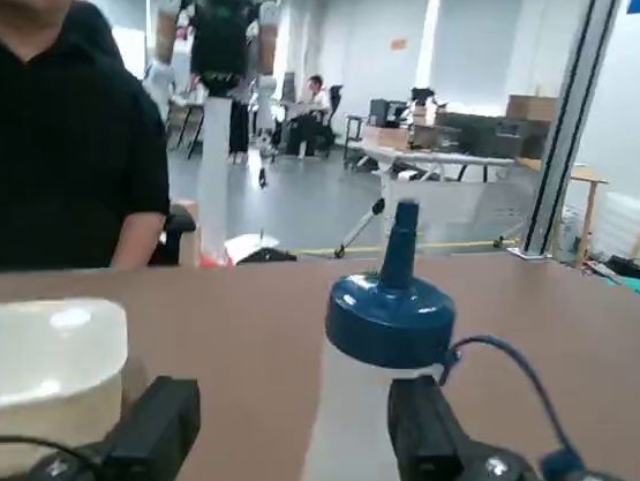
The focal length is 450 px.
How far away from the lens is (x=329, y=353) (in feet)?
0.623

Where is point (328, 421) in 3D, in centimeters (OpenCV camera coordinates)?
(0.4, 8.0, 19.6)

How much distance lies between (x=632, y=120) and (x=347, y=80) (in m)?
4.179

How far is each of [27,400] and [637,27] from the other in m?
4.009

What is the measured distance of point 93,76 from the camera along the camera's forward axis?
0.874 meters

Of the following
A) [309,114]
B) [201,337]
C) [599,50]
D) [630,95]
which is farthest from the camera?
[309,114]

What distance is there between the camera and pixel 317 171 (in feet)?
19.967

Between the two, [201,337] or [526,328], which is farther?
[526,328]

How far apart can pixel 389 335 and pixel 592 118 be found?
398.3cm

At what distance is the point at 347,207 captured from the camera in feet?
14.418

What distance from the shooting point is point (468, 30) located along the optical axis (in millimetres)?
5037

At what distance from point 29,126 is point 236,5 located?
1.309 meters

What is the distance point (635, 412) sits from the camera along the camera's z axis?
0.388 m

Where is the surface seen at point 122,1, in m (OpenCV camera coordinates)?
(-2.710, -3.287, 6.138)

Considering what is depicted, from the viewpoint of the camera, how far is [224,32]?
1867mm

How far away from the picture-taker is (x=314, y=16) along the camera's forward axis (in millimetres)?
6338

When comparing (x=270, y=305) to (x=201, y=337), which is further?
(x=270, y=305)

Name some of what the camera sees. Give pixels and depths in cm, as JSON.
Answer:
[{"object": "bottle", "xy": [374, 365], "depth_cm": 17.3}]
